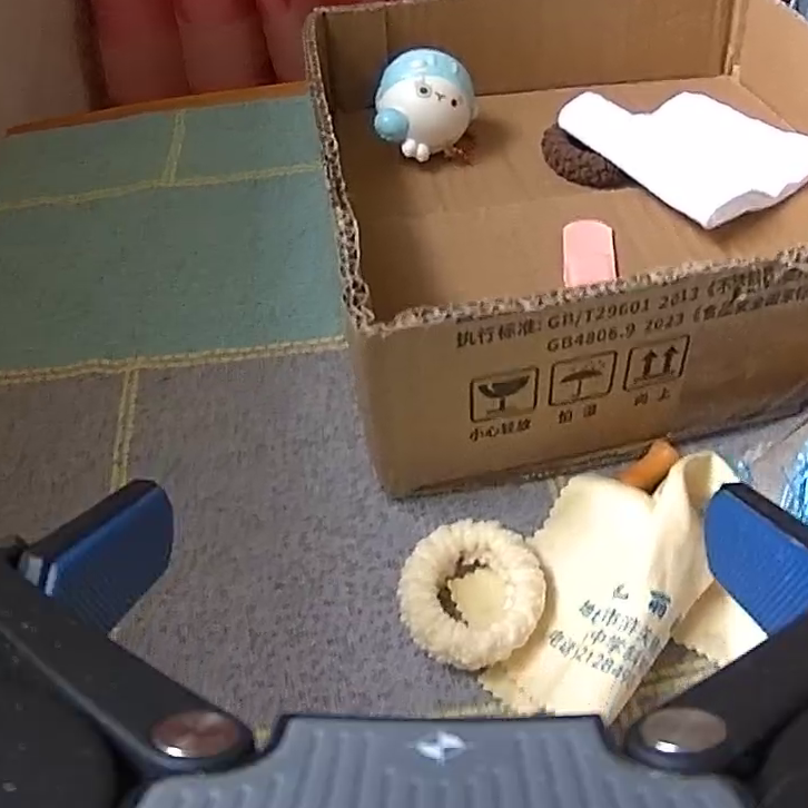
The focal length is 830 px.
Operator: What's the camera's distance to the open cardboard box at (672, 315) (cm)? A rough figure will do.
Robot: 23 cm
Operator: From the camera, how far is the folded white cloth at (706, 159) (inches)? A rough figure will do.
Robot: 14 in
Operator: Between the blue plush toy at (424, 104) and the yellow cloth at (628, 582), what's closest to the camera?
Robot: The yellow cloth
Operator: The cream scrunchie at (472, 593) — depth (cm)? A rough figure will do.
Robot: 23 cm
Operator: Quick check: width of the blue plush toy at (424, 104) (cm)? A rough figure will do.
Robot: 5 cm
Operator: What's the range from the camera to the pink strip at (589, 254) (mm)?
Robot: 325 mm
